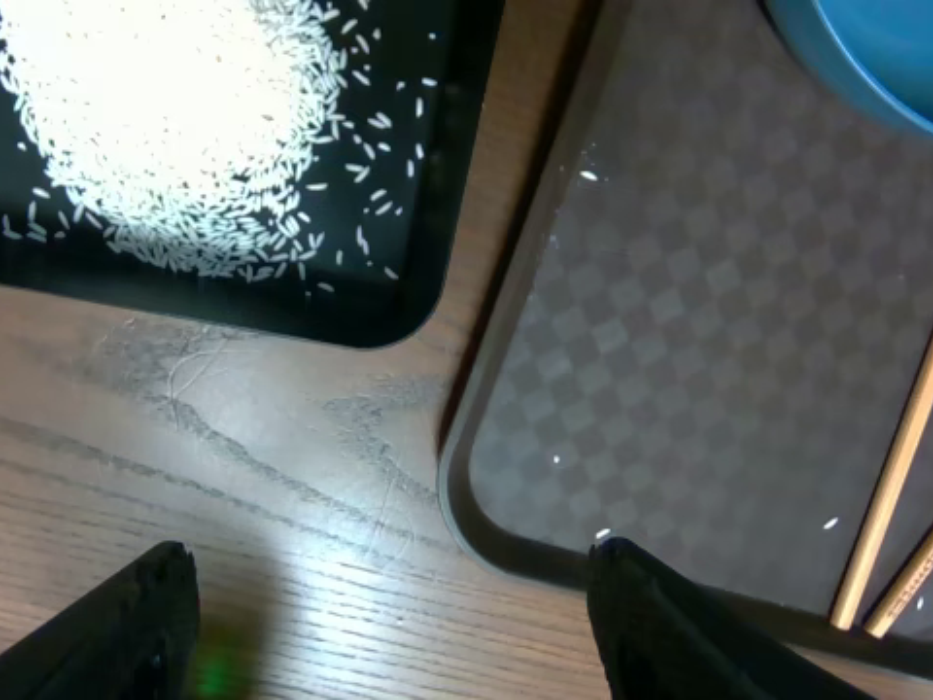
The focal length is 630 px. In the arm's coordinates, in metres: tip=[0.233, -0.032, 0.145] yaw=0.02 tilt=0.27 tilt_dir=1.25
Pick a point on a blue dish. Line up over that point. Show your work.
Blue dish: pixel (908, 55)
Where the gripper would land: (349, 355)
Offset right in the image ≈ 0.208 m
Offset up in the image ≈ 0.115 m
Image right, in the arm's axes = (cos(yaw), sin(yaw)) = (cos(0.02), sin(0.02)) = (1.000, 0.020)
Image up, in the arm's axes = (-sin(yaw), cos(yaw)) = (-0.020, 1.000)
Move = offset right * image right + offset up * image up = 0.208 * (1.000, 0.020) + 0.115 * (-0.020, 1.000) = (0.206, 0.119) m
Goal = tip + move = (0.233, -0.032) + (0.206, 0.119) = (0.439, 0.087) m
Distance to move = sqrt(0.206^2 + 0.119^2) = 0.238 m
Lined up already (within 0.02 m)? 0.238 >= 0.02, so no
